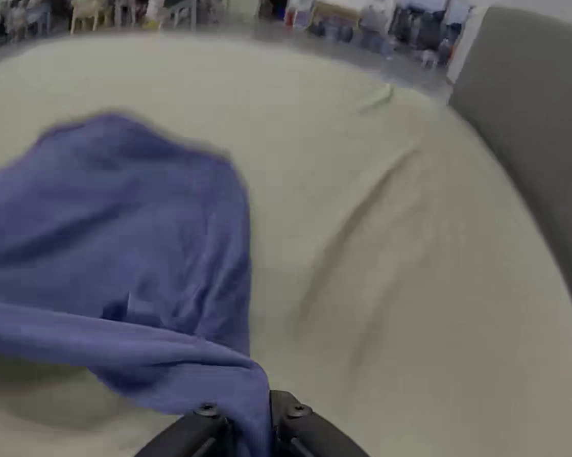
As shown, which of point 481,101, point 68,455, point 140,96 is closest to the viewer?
point 68,455

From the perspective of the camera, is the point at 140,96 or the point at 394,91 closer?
the point at 140,96

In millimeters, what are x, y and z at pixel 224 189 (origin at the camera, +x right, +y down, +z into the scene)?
(-66, -44, 313)

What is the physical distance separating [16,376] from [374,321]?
0.309 meters

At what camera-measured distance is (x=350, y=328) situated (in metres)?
0.237

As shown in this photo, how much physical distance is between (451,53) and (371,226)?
7.579 metres

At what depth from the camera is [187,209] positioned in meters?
0.280

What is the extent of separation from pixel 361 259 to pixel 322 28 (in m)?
6.237

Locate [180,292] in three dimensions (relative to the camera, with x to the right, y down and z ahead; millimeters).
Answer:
(-84, 50, 216)

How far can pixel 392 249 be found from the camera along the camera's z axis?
1.050 feet

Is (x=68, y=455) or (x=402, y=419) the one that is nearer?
(x=68, y=455)

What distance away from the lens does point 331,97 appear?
64.4 cm

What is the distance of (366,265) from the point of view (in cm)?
29.2

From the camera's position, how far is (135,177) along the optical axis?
291 millimetres

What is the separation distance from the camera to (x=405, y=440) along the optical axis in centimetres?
17.5

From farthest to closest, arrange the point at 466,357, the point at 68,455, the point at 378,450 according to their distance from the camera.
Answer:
the point at 466,357 → the point at 378,450 → the point at 68,455

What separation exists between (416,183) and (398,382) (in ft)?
1.079

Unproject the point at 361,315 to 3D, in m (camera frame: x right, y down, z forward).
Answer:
(0.069, 0.076, 0.249)

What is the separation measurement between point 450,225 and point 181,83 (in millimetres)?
581

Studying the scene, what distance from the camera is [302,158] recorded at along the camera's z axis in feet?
1.351

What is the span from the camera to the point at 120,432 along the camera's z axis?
139 millimetres

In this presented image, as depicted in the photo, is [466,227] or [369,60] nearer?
[466,227]

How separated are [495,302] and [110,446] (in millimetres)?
426
